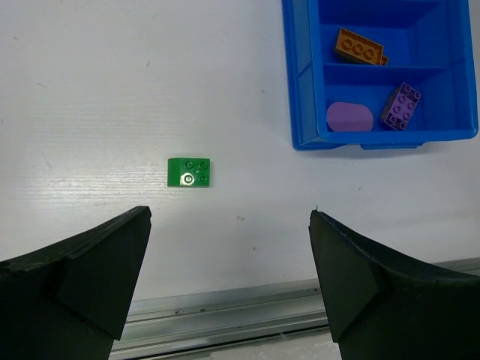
### If this photo were printed on thin paper and viewed through the back against a light, would the green lego located at 189,172 appear to the left or right of the brown lego located at 354,48?
right

### If you trim the photo inward from its left edge, which gets cut off first, the green lego located at 189,172 or the brown lego located at 354,48?
the green lego

